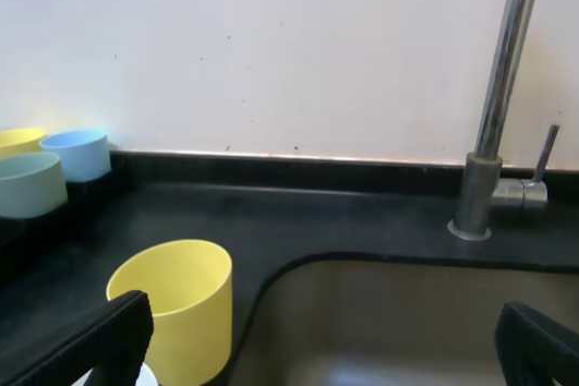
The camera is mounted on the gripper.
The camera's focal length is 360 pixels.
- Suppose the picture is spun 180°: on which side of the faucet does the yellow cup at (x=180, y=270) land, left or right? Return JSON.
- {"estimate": "right"}
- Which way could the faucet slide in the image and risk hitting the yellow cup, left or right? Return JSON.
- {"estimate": "left"}
